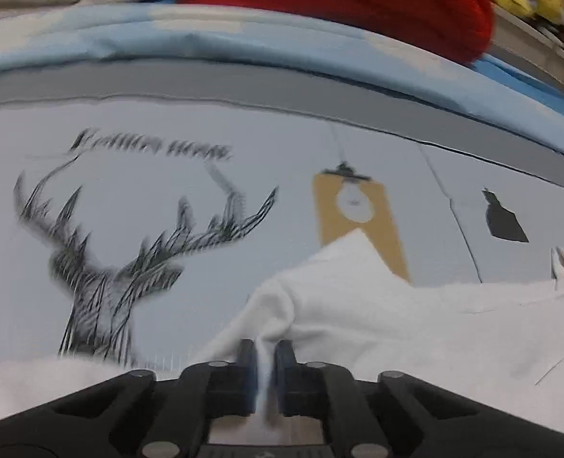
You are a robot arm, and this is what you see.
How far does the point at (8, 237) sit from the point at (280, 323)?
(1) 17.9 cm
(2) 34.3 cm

1

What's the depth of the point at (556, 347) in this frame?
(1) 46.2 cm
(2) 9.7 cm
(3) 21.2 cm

3

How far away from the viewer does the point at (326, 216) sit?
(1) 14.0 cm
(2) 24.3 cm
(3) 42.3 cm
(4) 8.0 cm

2

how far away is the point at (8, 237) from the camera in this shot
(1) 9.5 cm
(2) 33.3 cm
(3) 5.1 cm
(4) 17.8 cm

4

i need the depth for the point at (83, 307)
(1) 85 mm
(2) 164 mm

2

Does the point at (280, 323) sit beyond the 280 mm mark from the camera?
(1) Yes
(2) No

2

